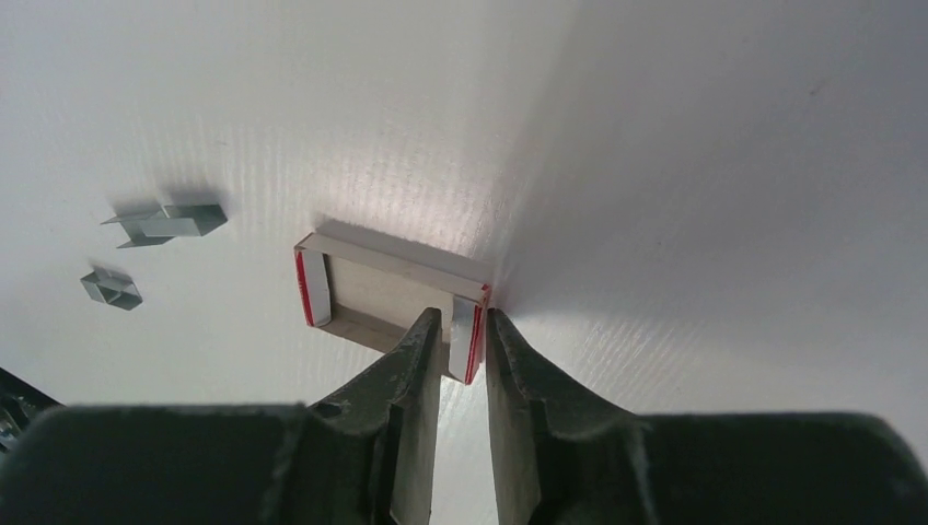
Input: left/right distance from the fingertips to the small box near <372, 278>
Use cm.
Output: left: 3.1
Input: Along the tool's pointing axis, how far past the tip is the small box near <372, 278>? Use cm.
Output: 1.9
